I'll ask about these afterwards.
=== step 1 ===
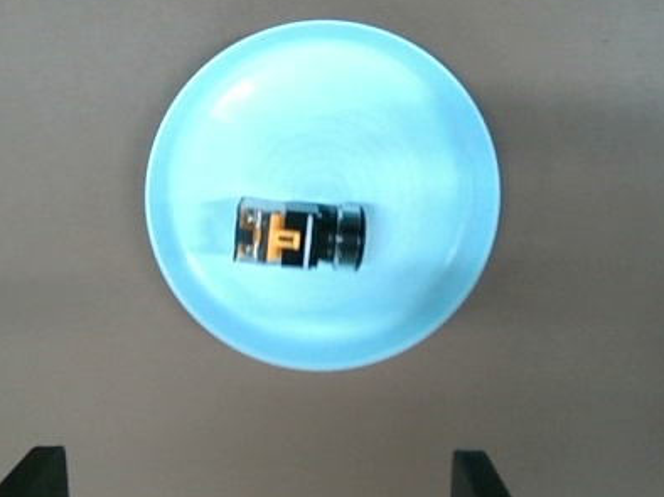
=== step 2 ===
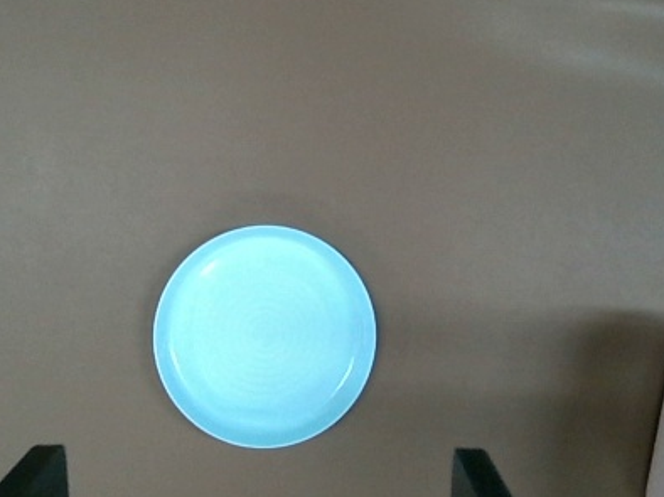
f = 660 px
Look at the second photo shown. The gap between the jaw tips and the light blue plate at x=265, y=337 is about 40 cm.
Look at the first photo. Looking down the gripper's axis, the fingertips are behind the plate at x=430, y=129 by 19 cm.
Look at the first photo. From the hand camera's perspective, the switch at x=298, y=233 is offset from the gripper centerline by 5 cm up.
